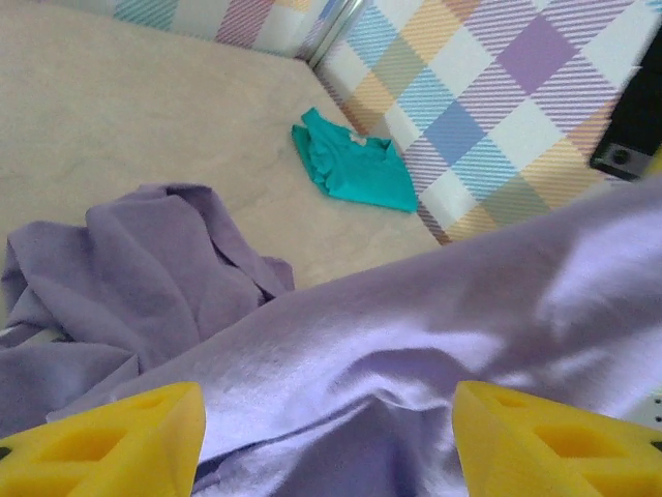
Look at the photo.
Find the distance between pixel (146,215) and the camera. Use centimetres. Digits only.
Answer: 35
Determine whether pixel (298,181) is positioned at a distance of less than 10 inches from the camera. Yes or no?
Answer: No.
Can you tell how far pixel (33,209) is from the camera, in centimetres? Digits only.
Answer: 34
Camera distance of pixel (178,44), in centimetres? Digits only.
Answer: 61
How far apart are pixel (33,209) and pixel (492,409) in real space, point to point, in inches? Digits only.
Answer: 15
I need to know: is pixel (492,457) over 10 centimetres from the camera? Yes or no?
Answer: No.
